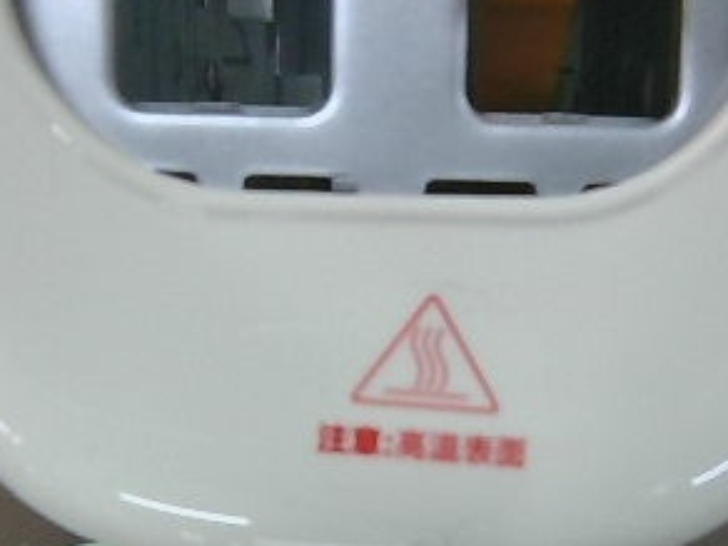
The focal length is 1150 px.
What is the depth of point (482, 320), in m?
0.139
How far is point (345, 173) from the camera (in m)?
0.141
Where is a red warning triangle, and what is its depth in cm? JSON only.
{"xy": [427, 370], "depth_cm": 14.0}
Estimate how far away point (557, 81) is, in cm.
15.9
